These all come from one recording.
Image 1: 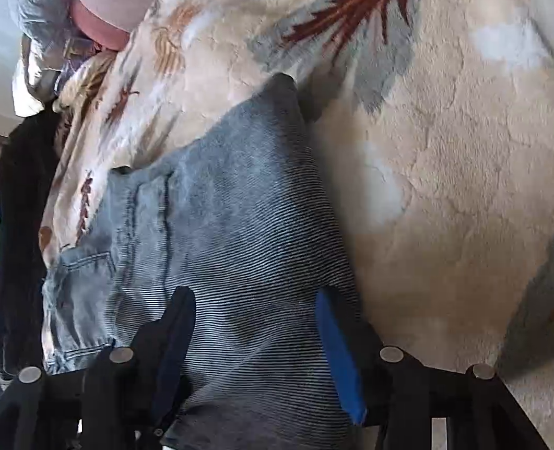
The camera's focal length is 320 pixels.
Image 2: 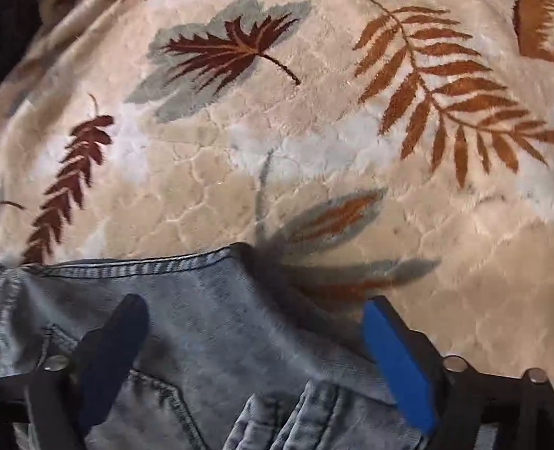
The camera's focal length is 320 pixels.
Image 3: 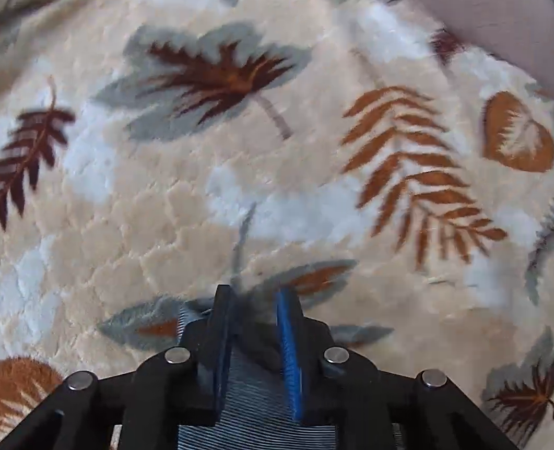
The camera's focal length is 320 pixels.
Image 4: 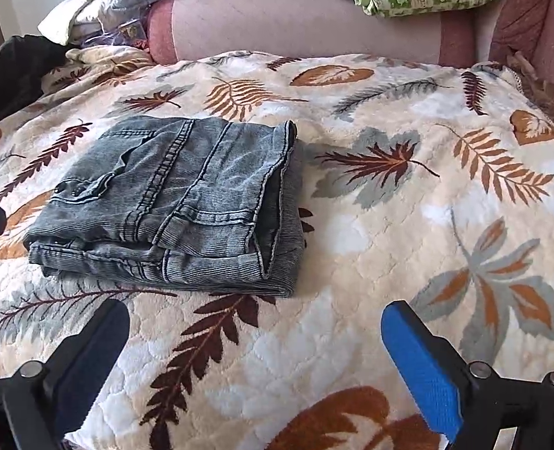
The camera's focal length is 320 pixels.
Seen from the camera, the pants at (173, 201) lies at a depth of 9.9 inches.
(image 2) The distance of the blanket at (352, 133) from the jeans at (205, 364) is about 6.1 inches.
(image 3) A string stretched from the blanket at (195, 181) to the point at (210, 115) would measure 2.0 inches.
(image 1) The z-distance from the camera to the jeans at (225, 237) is 6.2 inches.
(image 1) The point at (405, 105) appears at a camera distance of 4.7 inches.
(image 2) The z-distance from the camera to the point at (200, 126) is 8.2 inches.
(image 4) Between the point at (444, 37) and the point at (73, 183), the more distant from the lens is the point at (444, 37).
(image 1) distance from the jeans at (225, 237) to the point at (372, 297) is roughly 3.0 inches
